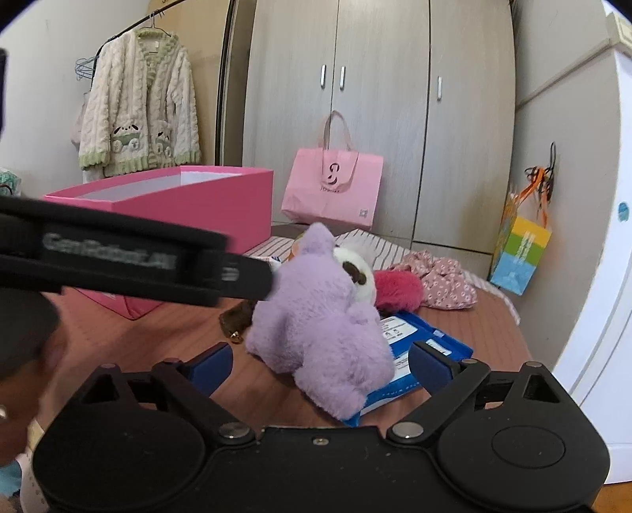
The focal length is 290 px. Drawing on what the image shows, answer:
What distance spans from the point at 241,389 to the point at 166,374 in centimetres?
11.3

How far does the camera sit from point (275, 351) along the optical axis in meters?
0.170

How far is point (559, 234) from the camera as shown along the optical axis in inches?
21.00

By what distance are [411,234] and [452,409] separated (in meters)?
1.074

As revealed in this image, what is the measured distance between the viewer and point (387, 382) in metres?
0.142

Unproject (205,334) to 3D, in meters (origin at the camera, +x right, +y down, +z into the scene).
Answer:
(-0.094, 0.047, 0.228)

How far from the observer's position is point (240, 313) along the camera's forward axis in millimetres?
247

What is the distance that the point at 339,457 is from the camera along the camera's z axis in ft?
0.165

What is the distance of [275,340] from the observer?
6.63 inches

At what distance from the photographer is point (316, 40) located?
84.1 centimetres

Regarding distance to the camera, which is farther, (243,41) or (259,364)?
(243,41)

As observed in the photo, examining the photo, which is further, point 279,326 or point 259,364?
point 259,364

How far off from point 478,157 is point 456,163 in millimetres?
95

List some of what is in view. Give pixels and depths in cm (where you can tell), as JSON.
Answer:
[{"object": "blue packet", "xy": [409, 336]}, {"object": "colourful bag", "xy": [518, 253], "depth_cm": 60.6}, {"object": "pink bag", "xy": [336, 190], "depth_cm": 94.1}, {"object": "purple plush", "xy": [324, 316], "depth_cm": 15.8}]

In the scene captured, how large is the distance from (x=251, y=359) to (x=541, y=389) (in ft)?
0.609

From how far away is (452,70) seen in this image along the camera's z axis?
2.586ft

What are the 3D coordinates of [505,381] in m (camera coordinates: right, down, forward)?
(0.058, 0.032, 0.075)
